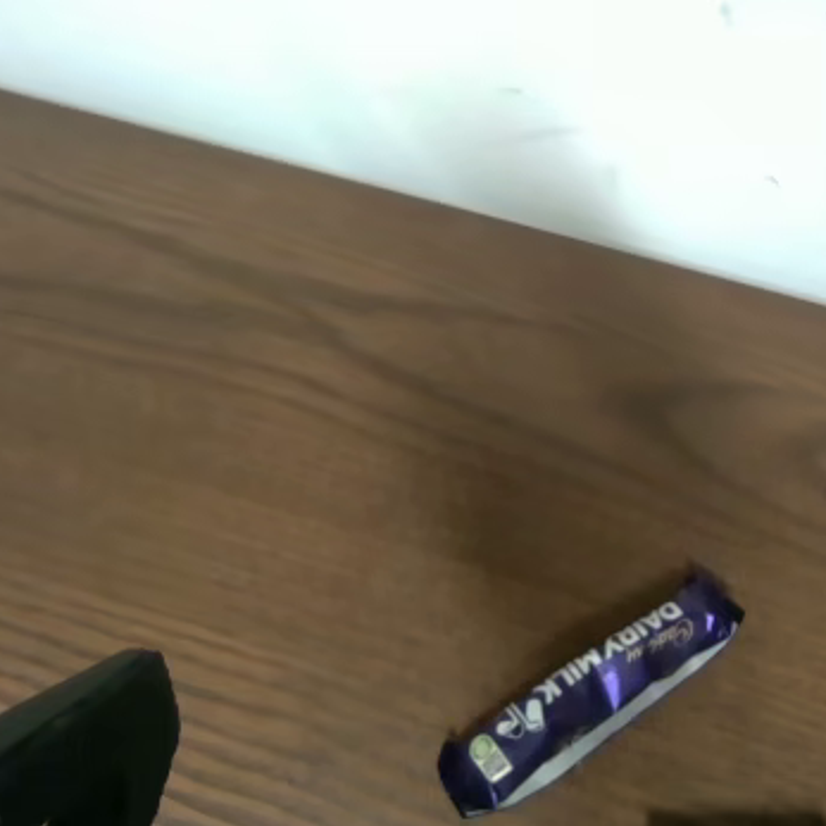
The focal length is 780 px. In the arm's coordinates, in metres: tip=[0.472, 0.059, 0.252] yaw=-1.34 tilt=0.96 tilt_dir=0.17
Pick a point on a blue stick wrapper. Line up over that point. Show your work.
Blue stick wrapper: at (498, 765)
Where the gripper would land: (465, 797)
Offset right in the picture: about 0.012 m
Offset up in the picture: about 0.012 m
Picture right, in the arm's axes = (cos(yaw), sin(yaw)) = (cos(-1.34), sin(-1.34)) = (0.229, -0.973)
Picture up, in the arm's axes = (-sin(yaw), cos(yaw)) = (0.973, 0.229)
Move = offset right * picture right + offset up * picture up = 0.012 * (0.229, -0.973) + 0.012 * (0.973, 0.229) = (0.014, -0.009) m
Goal = tip + move = (0.472, 0.059) + (0.014, -0.009) = (0.486, 0.050) m
Distance to move = sqrt(0.014^2 + (-0.009)^2) = 0.017 m
Lined up to begin with (within 0.02 m)? 0.017 < 0.02, so yes
